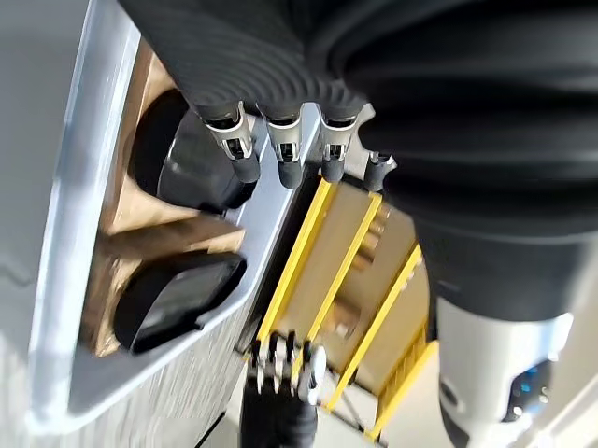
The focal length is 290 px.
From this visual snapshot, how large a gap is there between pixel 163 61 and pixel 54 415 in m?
0.332

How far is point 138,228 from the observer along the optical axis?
14.51 inches

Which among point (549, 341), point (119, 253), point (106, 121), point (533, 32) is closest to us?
point (533, 32)

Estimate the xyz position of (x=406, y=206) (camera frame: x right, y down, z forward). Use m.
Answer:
(0.024, -0.008, 0.068)

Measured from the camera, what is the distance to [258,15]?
0.198ft

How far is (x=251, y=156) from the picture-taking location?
0.154 meters

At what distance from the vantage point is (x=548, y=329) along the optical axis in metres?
0.063

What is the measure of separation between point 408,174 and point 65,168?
0.210 m

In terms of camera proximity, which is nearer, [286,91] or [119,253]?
[286,91]

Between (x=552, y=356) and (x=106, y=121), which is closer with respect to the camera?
(x=552, y=356)

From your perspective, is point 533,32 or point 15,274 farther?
point 15,274

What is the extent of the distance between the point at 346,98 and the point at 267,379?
1.008 feet

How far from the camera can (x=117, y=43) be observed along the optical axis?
6.36 inches

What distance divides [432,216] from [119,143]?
0.315 metres

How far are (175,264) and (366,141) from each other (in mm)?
351

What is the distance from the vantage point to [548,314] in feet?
0.198

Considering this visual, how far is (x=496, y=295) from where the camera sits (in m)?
0.063

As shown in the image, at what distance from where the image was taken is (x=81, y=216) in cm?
19.6

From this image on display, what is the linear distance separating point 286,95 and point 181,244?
361 mm

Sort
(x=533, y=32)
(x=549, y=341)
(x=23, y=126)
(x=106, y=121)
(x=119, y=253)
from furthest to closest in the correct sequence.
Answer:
(x=119, y=253)
(x=23, y=126)
(x=106, y=121)
(x=549, y=341)
(x=533, y=32)

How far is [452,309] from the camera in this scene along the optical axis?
2.85 inches

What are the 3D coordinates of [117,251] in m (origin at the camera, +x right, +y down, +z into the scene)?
(-0.206, 0.011, 0.324)

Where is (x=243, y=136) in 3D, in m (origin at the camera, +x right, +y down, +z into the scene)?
(-0.028, -0.048, 0.136)
